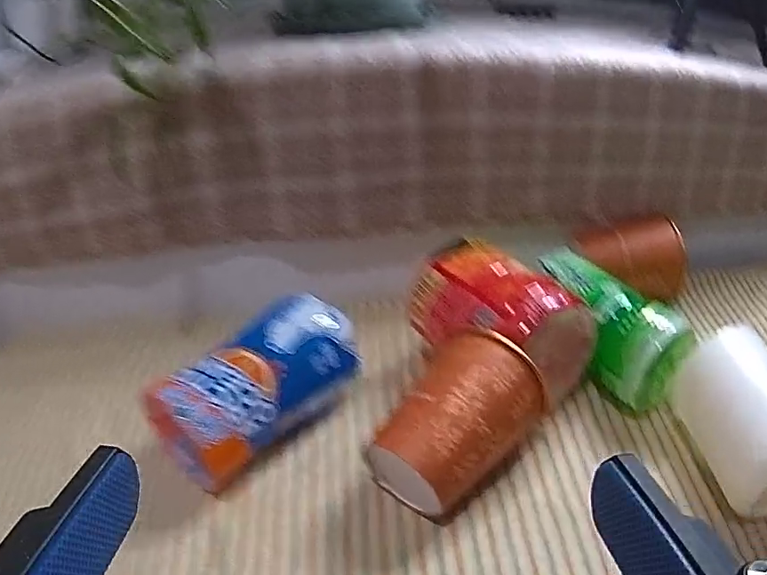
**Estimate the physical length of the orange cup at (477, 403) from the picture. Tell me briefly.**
Roughly 0.100m.

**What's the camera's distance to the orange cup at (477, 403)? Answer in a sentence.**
The orange cup at (477, 403) sits about 0.266m away.

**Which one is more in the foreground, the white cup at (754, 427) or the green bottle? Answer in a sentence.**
Pretty sure it's the white cup.

